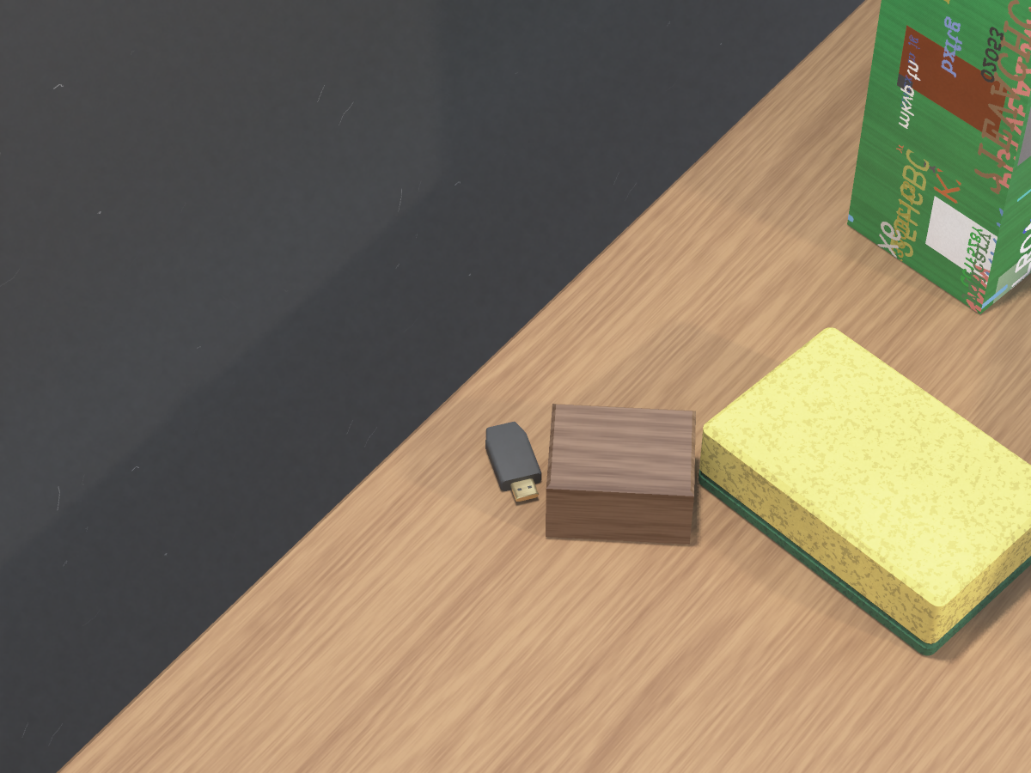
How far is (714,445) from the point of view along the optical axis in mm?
784

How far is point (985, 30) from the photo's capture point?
0.772 meters

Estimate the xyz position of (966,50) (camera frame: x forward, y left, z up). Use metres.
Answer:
(0.784, -0.151, 0.113)

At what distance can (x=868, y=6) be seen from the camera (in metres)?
0.969

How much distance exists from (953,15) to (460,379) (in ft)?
1.227

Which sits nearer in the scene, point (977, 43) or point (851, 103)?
point (977, 43)

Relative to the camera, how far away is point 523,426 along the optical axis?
2.701 feet

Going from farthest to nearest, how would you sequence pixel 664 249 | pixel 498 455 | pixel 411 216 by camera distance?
1. pixel 411 216
2. pixel 664 249
3. pixel 498 455

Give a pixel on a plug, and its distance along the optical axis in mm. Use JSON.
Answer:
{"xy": [513, 460], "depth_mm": 805}

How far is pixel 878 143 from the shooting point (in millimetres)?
846

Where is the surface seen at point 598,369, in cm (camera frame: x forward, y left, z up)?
(84.0, -3.0, 0.6)

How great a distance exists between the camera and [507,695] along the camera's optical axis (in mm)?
751

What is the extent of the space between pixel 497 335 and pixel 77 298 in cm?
32.4

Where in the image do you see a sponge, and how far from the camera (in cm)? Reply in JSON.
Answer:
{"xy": [874, 488], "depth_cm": 76.6}

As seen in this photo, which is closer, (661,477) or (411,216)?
(661,477)

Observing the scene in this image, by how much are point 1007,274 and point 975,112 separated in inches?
3.13

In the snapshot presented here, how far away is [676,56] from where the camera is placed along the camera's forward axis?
3.645 ft

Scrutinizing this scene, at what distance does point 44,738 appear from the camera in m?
0.938

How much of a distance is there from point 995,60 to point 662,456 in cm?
17.2
